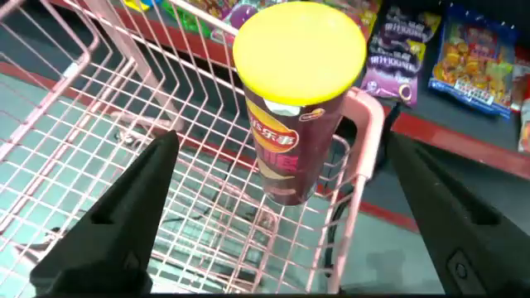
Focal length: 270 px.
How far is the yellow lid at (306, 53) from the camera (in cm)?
14.5
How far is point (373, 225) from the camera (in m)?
0.92
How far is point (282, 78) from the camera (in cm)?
13.8
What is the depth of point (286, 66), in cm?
14.1
